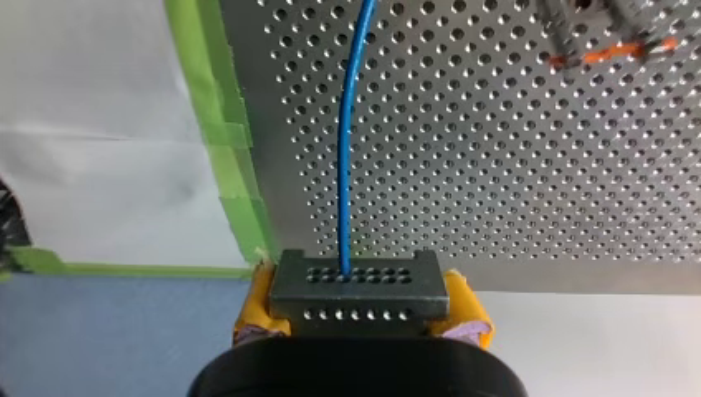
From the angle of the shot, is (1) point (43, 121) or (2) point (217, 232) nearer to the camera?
(1) point (43, 121)

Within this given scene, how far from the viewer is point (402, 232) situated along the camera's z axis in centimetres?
50.1

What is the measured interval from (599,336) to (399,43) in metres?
0.475

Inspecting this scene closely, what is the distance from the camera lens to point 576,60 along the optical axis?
0.346 metres

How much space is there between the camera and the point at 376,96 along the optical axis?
38.4cm

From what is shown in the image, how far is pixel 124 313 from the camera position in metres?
0.694

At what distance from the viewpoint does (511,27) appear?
0.333 meters

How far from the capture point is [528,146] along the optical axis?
40.8 centimetres

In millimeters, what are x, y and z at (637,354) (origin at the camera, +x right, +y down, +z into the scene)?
(369, 184, 648)

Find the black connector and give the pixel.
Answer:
[357, 286]

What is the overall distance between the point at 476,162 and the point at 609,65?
4.79 inches

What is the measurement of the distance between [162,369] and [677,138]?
0.718m

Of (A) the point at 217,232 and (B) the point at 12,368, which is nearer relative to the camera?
(A) the point at 217,232

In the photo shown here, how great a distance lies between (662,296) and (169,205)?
1.760ft

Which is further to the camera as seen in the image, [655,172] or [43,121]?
[43,121]

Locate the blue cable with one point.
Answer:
[346,124]

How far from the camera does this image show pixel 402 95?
1.249 feet

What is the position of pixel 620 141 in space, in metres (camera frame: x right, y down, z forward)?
(0.211, -0.056, 0.394)

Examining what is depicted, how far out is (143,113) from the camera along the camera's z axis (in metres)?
0.425
